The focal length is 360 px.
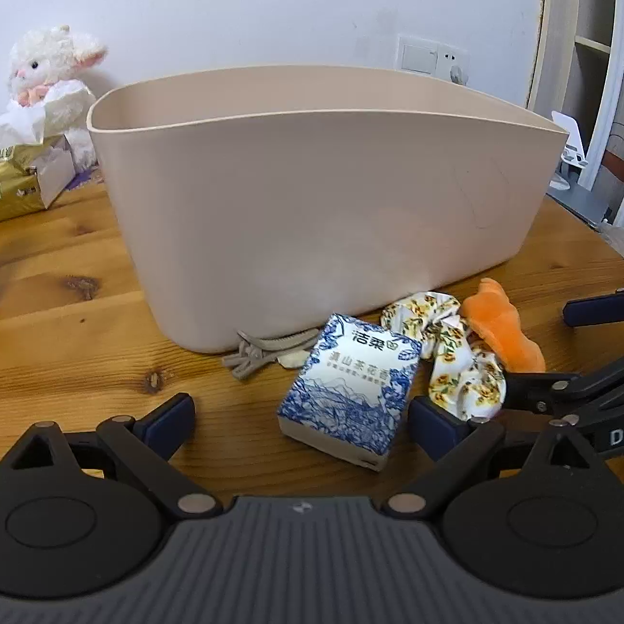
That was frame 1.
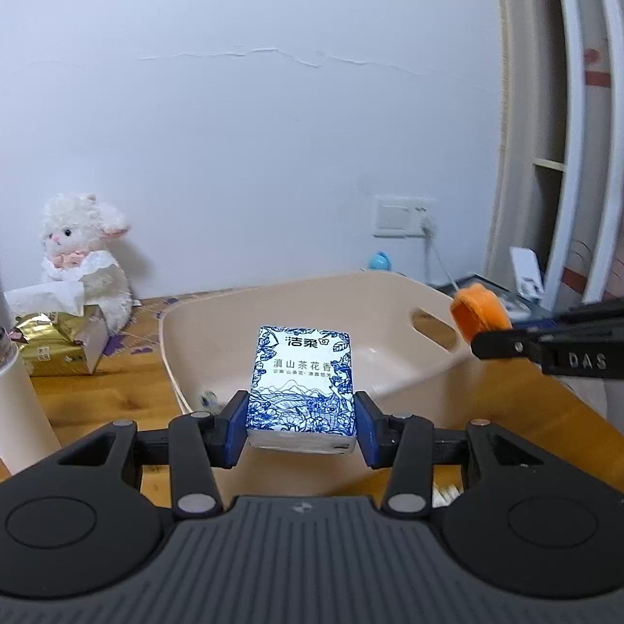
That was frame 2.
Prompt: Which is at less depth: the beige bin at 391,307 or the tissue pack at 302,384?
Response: The tissue pack is nearer.

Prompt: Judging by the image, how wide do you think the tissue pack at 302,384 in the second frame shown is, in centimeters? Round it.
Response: My estimate is 4 cm.

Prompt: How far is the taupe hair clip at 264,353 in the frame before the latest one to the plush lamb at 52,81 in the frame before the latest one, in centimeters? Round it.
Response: The distance is about 46 cm.

